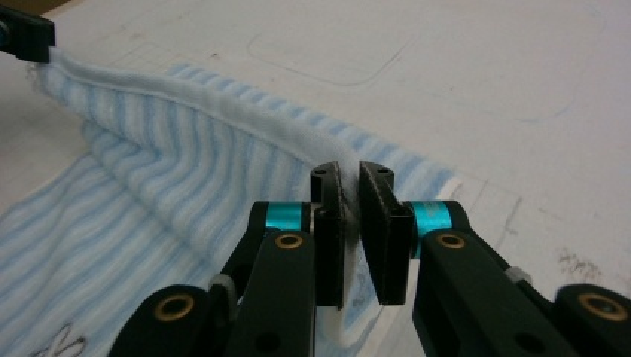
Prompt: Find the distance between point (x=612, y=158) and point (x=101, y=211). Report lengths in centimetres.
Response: Roughly 32.5 cm in a straight line.

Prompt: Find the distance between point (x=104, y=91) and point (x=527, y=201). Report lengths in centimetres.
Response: Roughly 27.3 cm in a straight line.

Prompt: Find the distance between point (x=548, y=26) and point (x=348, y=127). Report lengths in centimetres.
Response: Roughly 20.8 cm in a straight line.

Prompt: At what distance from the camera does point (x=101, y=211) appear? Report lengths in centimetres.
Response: Roughly 21.7 cm.

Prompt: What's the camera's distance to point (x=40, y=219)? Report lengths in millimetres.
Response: It's 222 mm away.

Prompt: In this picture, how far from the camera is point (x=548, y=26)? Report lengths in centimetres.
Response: Around 27.8 cm.

